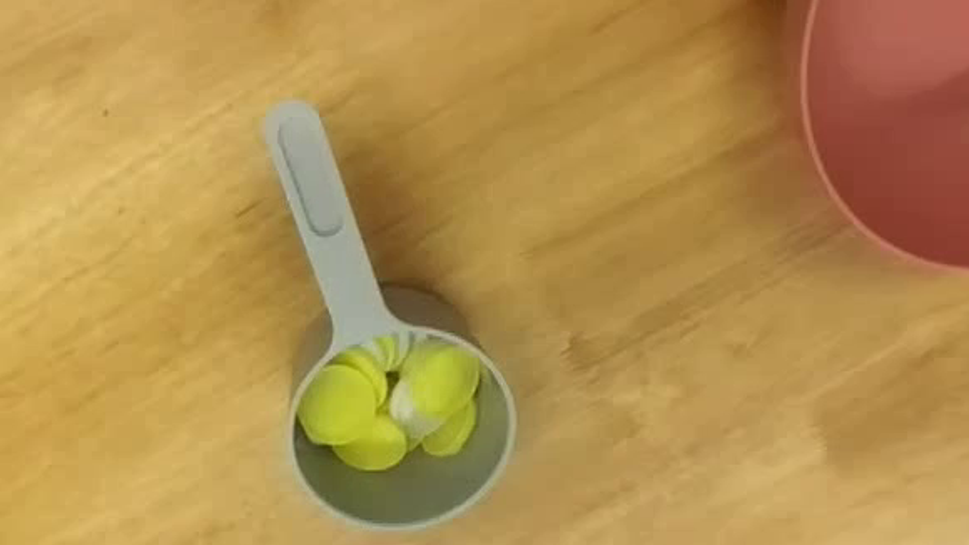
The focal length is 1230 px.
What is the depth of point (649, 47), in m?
0.452
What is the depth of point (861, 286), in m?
0.512
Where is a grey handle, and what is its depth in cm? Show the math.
Pixel: (298, 139)
Edge pixels: (277, 104), (368, 339)
Span in the image = sqrt((368 - 277)^2 + (339 - 104)^2) = 252 px
Actual span ≈ 8.6 cm
Distance = focal length * actual span / span in the image = 1230 * 8.6 / 252 = 42.0 cm
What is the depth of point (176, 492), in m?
0.534
